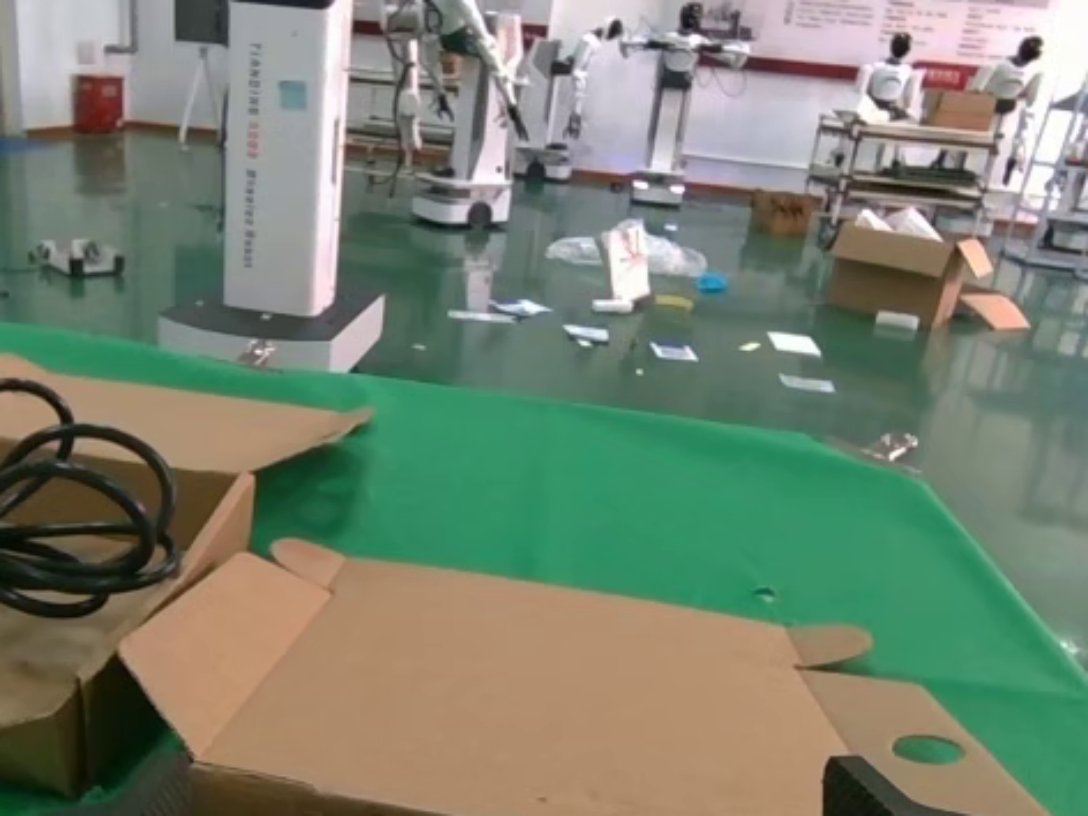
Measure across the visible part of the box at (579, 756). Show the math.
True size ≈ 30.3 cm
Edge pixels: (160, 709), (1040, 808)
Apparent size = √((1040 − 160)² + (808 − 709)²) = 886 px
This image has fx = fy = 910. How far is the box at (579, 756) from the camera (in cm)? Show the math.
Distance from the camera = focal length × true size ÷ apparent size = 910 × 30.3 ÷ 886 = 31.1 cm
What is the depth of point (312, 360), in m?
2.49
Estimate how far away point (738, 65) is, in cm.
655.6
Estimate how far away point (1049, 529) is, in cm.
251.4
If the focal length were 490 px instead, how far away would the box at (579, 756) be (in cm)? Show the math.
Distance from the camera = focal length × true size ÷ apparent size = 490 × 30.3 ÷ 886 = 16.8 cm
